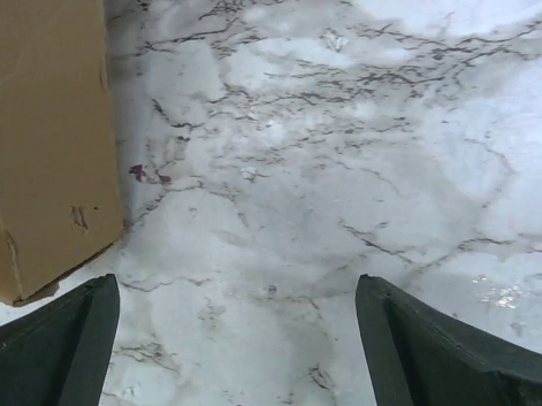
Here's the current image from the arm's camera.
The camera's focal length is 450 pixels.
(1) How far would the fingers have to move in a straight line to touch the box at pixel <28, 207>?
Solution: 8.7 cm, roughly.
